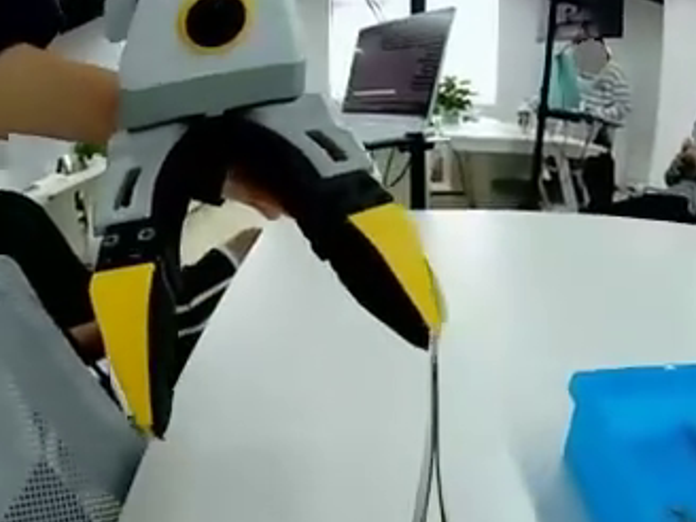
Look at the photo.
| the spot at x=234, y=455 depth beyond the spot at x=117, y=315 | 13.5 centimeters |
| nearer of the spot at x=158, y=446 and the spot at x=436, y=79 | the spot at x=158, y=446 |
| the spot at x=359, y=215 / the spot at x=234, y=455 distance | 17.9 centimeters |
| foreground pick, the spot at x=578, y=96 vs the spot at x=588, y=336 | the spot at x=588, y=336 |
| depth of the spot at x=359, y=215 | 14.0 centimeters |
